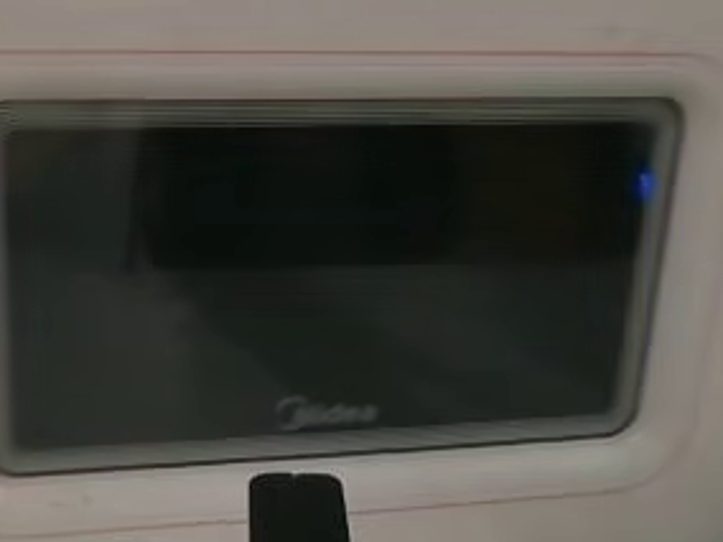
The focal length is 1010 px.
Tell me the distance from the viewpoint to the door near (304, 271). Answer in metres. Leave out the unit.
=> 0.327
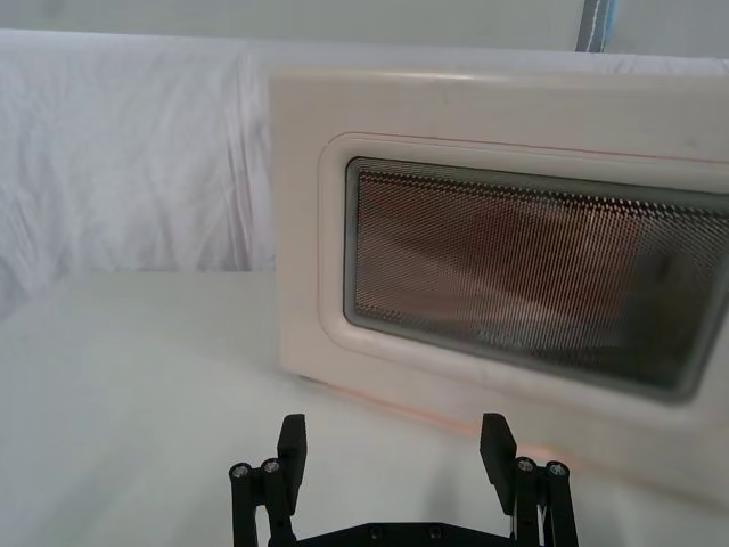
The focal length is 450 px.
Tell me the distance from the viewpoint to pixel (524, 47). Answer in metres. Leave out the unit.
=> 0.852
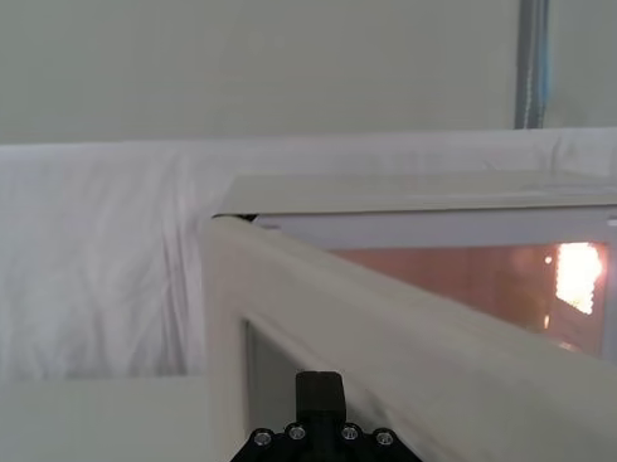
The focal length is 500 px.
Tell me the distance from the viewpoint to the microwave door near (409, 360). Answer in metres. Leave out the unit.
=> 0.181
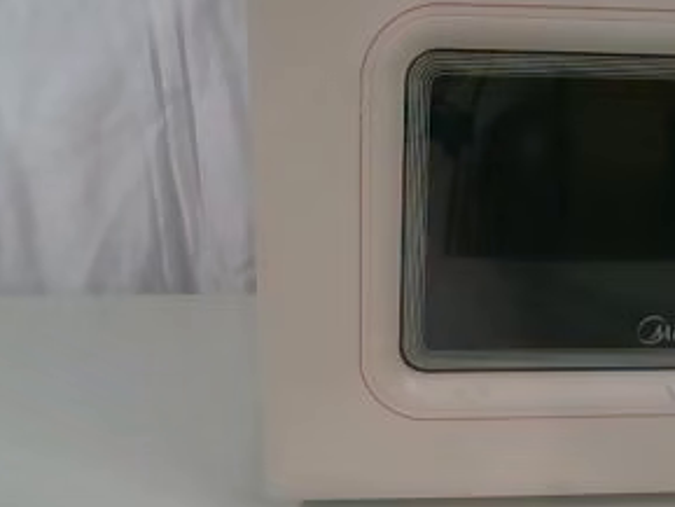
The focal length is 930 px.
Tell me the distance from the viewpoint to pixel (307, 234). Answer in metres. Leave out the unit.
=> 0.343
